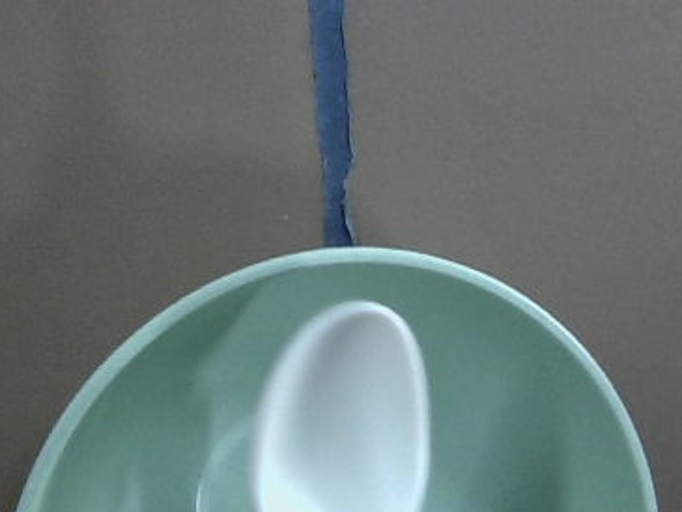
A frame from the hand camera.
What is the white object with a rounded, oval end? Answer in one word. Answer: Spoon
How far is point x=303, y=483 from where the picture was taken? Answer: 175mm.
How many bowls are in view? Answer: There is one bowl in view.
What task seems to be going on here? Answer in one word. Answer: Scooping
